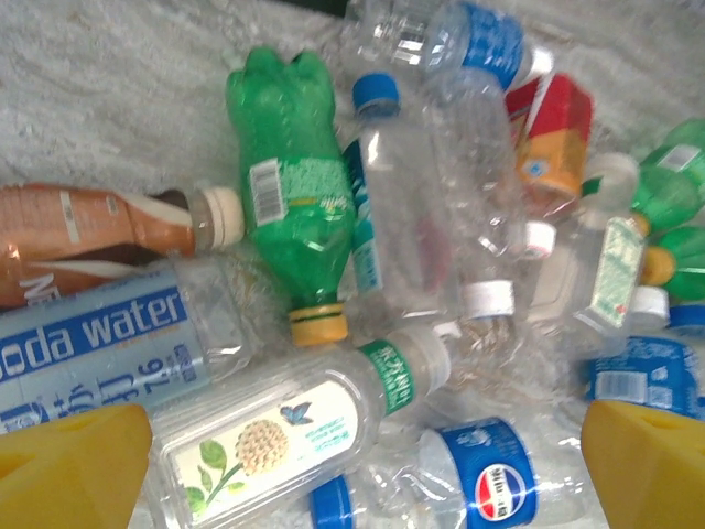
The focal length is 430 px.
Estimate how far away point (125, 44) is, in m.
0.264
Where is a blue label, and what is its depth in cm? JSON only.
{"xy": [496, 473], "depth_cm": 21.5}
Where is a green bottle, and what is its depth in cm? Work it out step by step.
Location: (297, 195)
Edge pixels: (272, 51), (321, 343)
Size in pixels = √((321 - 272)² + (343 - 51)²) = 296 px
Actual size ≈ 15.7 cm
Distance = focal length · actual size / size in pixels = 430 · 15.7 / 296 = 22.8 cm
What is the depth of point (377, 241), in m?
0.235
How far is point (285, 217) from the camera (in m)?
0.214
